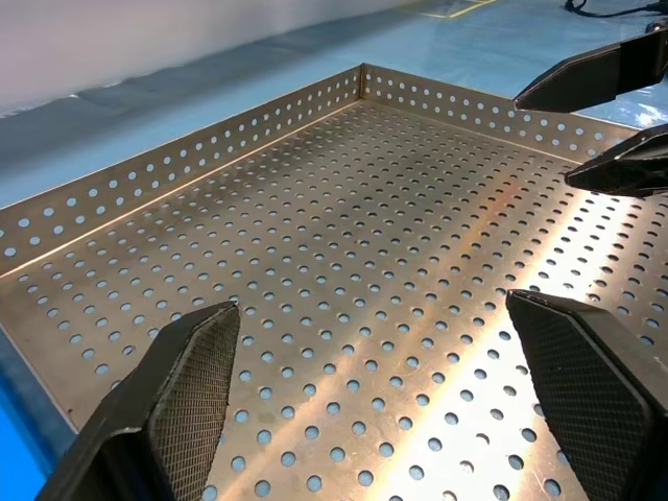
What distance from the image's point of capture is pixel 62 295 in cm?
24.0

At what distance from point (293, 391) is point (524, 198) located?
227mm

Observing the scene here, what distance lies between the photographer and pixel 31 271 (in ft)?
0.84

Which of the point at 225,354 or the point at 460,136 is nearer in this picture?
the point at 225,354

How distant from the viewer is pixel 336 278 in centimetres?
24.8

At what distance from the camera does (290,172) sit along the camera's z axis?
1.121 ft

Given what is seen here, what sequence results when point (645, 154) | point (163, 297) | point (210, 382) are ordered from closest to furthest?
point (210, 382), point (645, 154), point (163, 297)

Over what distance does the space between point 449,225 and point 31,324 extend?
262 mm

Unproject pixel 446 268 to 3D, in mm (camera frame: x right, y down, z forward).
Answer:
(70, 11, 255)

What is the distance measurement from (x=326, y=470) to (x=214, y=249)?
0.16 meters

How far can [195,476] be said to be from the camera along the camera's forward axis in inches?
2.80

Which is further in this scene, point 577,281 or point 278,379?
point 577,281

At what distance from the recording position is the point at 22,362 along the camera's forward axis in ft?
0.64

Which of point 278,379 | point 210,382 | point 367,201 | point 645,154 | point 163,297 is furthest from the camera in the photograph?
point 367,201

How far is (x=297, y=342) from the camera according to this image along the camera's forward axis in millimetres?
212

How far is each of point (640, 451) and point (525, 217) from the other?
0.832 feet

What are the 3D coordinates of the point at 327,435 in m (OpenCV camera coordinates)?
(-0.003, 0.079, 0.174)

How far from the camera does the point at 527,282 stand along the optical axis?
9.59 inches

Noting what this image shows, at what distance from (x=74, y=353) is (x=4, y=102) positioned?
0.39 m

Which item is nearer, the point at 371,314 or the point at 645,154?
the point at 645,154

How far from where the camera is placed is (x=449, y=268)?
0.26m

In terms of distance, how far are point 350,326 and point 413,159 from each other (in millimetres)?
190

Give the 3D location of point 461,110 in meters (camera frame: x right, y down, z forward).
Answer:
(0.126, -0.139, 0.401)
